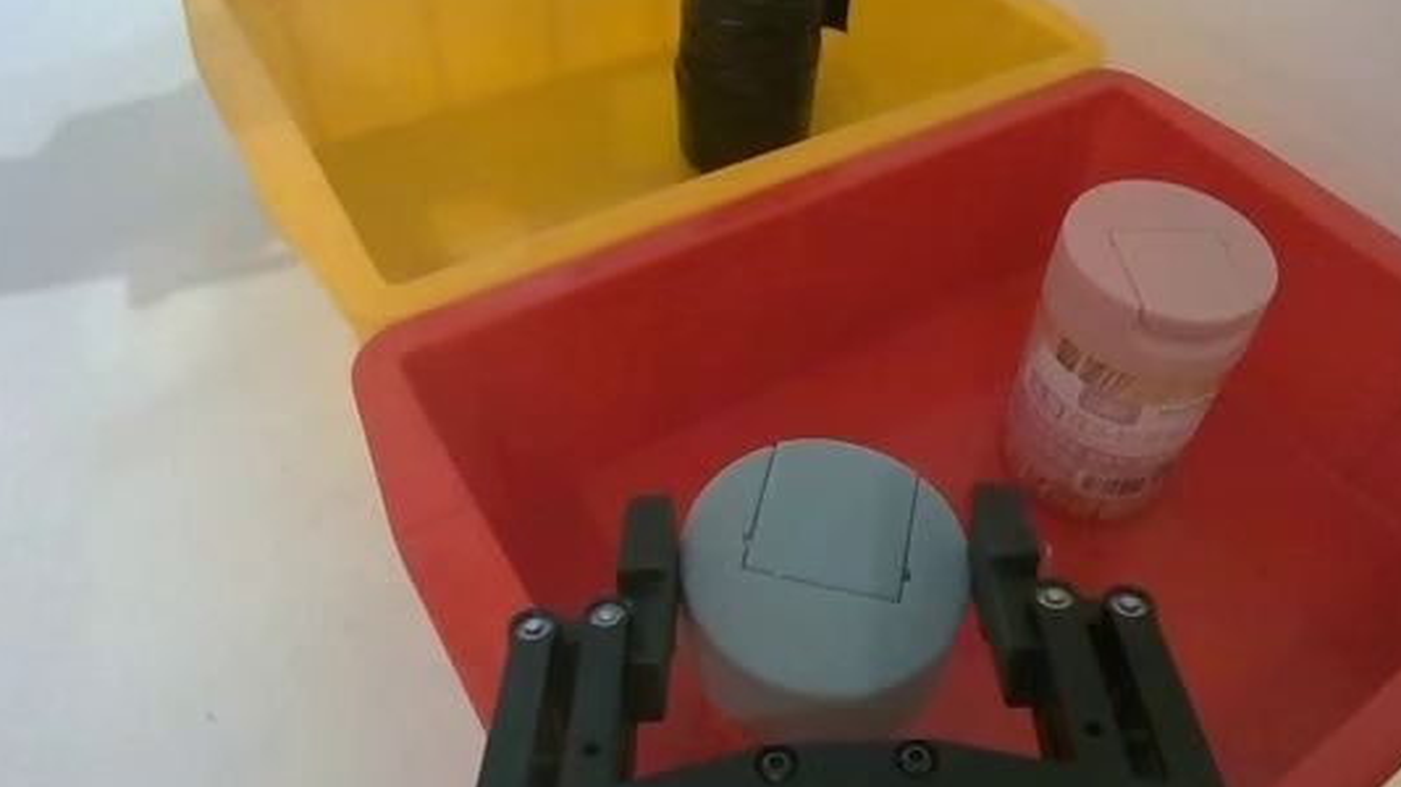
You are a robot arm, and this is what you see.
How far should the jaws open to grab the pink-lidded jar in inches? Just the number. 1.7
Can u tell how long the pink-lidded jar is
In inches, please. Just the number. 3.5
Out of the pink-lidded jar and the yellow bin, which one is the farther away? yellow bin
